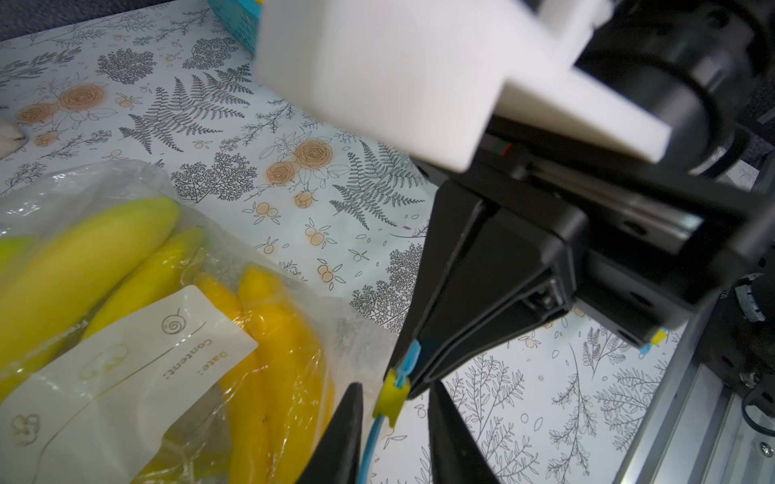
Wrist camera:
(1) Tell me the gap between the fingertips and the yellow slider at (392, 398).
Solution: about 0.002m
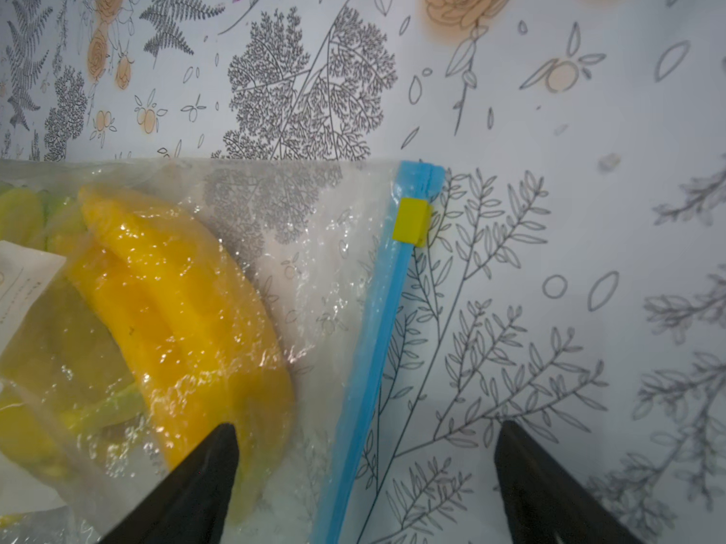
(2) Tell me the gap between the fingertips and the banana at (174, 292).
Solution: about 0.082m
